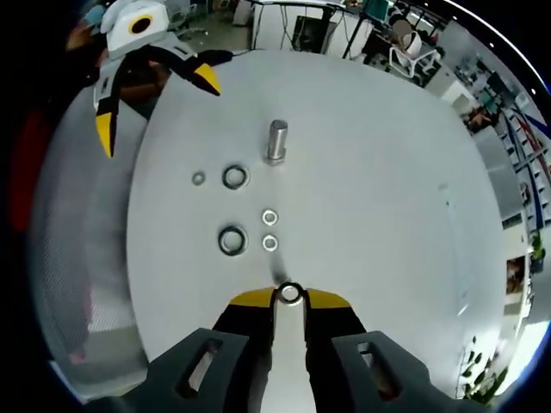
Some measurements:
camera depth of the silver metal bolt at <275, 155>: 22 cm
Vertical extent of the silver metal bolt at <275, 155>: 7 cm
